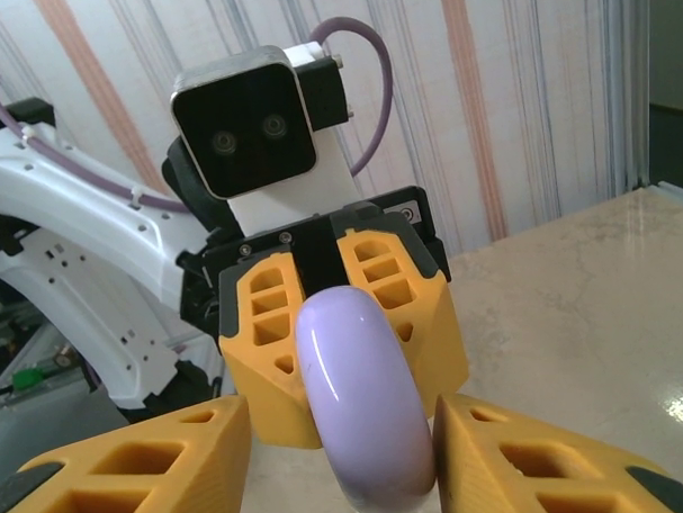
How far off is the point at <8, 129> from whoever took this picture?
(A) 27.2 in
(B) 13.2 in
(B) 13.2 in
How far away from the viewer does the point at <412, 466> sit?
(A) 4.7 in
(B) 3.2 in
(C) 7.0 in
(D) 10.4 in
(B) 3.2 in
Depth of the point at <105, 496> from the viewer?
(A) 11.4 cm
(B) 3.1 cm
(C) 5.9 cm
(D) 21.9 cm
(C) 5.9 cm
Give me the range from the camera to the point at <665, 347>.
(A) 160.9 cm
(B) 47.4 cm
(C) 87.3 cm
(B) 47.4 cm
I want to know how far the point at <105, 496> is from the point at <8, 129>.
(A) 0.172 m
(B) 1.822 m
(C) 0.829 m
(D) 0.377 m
(D) 0.377 m
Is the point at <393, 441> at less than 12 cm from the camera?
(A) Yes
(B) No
(A) Yes
